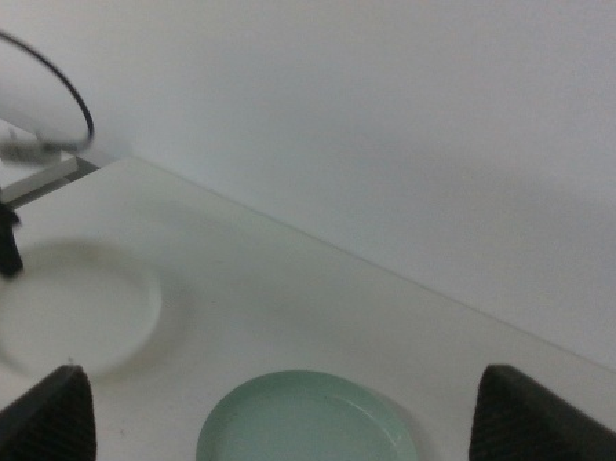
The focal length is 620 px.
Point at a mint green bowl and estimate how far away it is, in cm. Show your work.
Location: (302, 434)
Endpoints: (201, 432), (408, 432)
Apparent size = 408 - 201 = 207 px
Real size ≈ 18.3 cm
Distance = focal length * real size / apparent size = 620 * 18.3 / 207 = 54.8 cm
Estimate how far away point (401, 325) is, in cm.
69.2
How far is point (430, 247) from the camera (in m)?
0.71
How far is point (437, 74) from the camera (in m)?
0.61
